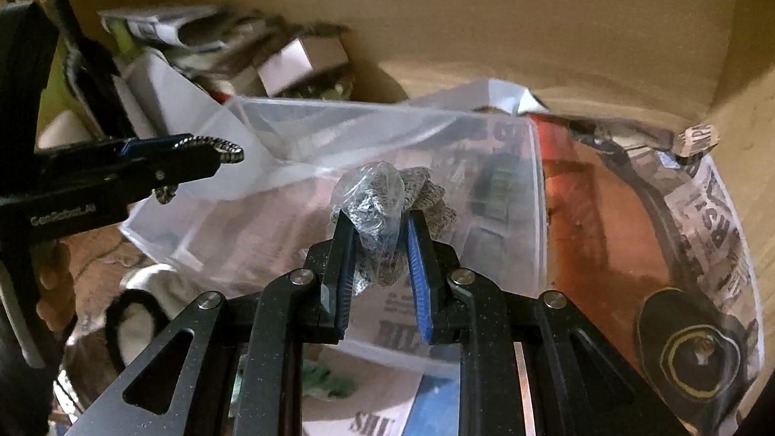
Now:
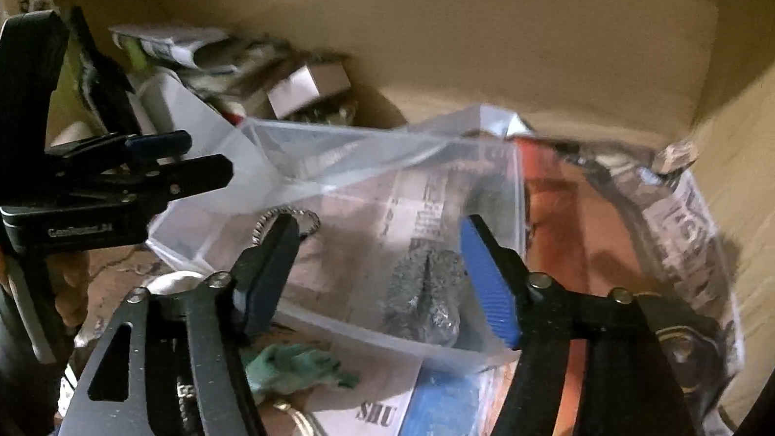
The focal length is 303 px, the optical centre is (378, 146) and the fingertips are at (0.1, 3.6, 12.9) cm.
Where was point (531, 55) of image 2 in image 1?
[541, 25]
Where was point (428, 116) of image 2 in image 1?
[432, 91]
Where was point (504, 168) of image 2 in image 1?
[516, 147]
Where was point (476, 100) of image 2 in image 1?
[483, 74]
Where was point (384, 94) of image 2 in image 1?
[384, 69]
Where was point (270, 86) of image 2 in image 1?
[260, 62]
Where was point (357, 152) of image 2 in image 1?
[354, 130]
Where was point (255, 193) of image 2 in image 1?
[244, 177]
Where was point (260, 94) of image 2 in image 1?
[250, 71]
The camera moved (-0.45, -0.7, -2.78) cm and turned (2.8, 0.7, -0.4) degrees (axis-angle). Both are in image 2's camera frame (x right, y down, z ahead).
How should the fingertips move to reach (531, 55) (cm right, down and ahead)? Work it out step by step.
Match in image 1: (541, 25)
Lens distortion: too large to triangulate
Depth ≈ 26.5 cm
Right of the camera ≈ 15.3 cm
Down from the camera ≈ -9.0 cm
Offset = (right, down, depth) - fingertips = (15.3, -9.0, 26.5) - (0.1, 3.6, 12.9) = (15.2, -12.6, 13.6) cm
Is that point where the fingertips would close? no
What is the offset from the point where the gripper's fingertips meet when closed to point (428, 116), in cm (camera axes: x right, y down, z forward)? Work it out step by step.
Match in image 1: (432, 91)
Lens distortion: small
With the camera's turn undone = (432, 91) rotated by (-2.8, -0.7, 0.4) degrees = (428, 107)
Parallax in y = 107 - 116 = -9 px, too small to triangulate
Depth ≈ 36.3 cm
Right of the camera = (x - centre x) * depth / focal length = (428 - 378) * 36.3 / 303 = 6.0 cm
Down from the camera = (y - centre y) * depth / focal length = (116 - 146) * 36.3 / 303 = -3.6 cm
Offset = (right, down, depth) - fingertips = (6.0, -3.6, 36.3) - (0.1, 3.6, 12.9) = (5.9, -7.2, 23.4) cm
Is that point where the fingertips would close? no
